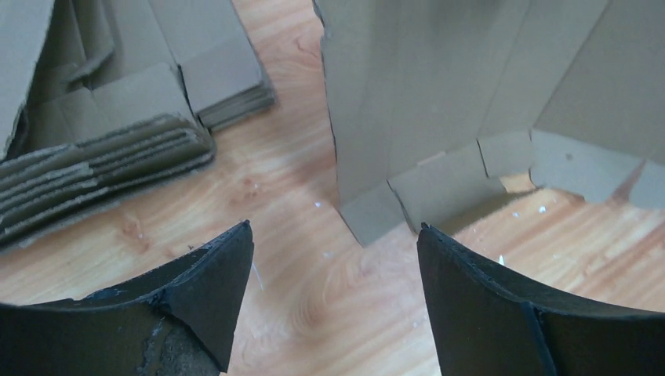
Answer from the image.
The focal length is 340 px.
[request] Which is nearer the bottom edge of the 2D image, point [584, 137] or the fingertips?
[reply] The fingertips
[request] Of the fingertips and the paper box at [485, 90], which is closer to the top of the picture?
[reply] The paper box at [485, 90]
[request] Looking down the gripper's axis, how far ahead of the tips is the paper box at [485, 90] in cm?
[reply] 13.1 cm
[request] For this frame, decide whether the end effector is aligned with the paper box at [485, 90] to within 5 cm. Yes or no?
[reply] No
